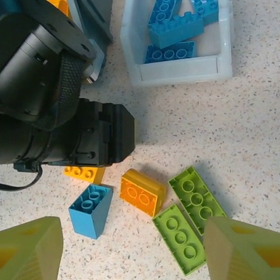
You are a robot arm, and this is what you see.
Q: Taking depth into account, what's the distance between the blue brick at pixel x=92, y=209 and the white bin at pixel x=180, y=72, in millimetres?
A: 189
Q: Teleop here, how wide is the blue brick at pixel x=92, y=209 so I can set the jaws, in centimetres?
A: 4.5
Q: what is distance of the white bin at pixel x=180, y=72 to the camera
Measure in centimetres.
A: 32.4
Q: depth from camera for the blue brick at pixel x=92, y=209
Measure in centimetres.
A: 32.0
